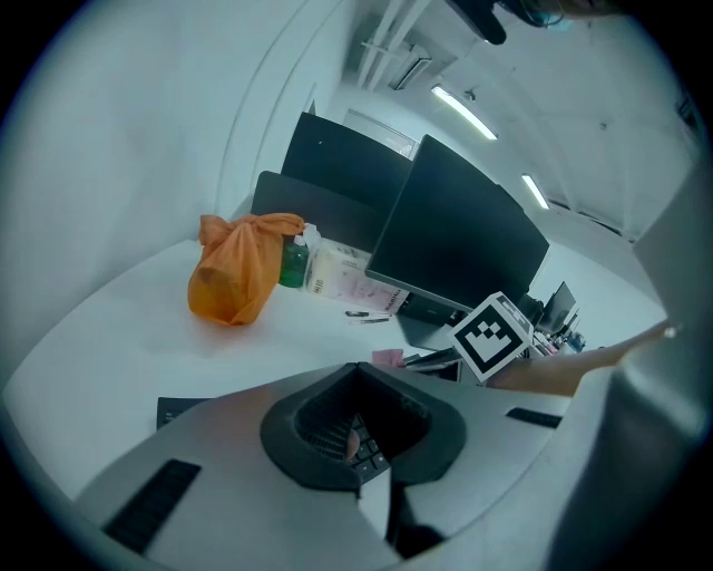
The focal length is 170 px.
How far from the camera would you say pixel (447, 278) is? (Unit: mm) 378 mm.
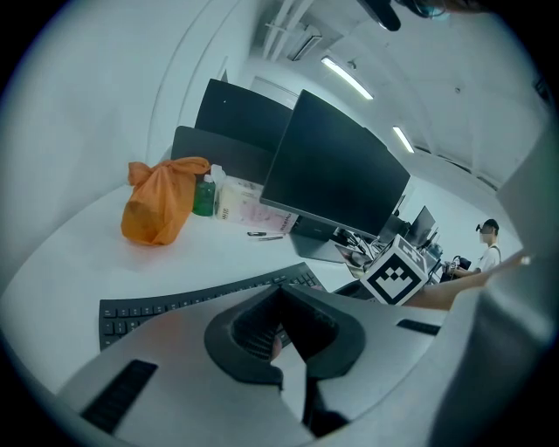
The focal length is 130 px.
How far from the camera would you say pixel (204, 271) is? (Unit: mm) 240 mm.
